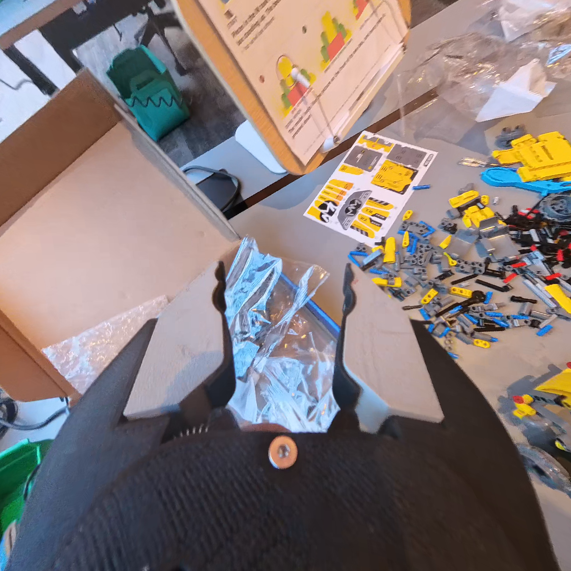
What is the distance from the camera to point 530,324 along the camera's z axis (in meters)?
0.275

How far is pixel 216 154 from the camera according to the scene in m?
0.478

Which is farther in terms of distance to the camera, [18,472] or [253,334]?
[18,472]

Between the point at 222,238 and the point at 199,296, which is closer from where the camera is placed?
the point at 199,296

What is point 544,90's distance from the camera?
345 mm

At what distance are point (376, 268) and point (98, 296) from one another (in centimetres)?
37.9

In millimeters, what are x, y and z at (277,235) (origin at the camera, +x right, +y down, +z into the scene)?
(-12, -81, 389)

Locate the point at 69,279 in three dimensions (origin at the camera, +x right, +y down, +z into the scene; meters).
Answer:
(-0.288, -0.008, 0.318)

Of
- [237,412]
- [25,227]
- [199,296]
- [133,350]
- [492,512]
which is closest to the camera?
[492,512]

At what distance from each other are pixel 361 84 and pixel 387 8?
11.1cm

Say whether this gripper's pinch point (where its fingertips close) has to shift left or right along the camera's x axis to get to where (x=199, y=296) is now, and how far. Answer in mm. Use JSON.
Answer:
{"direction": "left", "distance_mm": 36}

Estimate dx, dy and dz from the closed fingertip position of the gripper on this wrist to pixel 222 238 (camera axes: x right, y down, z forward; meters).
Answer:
(-0.088, -0.049, 0.179)

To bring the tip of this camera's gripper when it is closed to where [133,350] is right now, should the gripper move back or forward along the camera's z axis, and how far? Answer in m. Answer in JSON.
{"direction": "back", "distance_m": 0.075}

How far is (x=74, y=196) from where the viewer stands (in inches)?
12.46

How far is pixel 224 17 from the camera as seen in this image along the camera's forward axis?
9.00 inches

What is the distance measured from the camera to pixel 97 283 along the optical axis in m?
0.321

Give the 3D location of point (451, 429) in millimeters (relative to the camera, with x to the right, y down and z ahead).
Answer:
(40, 35, 57)

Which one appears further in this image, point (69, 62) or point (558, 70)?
point (69, 62)

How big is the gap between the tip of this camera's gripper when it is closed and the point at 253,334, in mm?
138

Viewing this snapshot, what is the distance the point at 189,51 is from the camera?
1.830 meters

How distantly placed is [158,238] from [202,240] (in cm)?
5.8

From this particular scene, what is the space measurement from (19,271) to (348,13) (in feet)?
1.773

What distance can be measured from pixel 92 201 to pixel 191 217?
5.07 inches

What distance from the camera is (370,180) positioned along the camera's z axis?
0.385 metres

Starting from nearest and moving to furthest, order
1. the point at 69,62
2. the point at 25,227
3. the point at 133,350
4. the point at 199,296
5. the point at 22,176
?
1. the point at 133,350
2. the point at 199,296
3. the point at 22,176
4. the point at 25,227
5. the point at 69,62

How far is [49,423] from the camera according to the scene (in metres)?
0.365

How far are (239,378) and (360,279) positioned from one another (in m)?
0.213
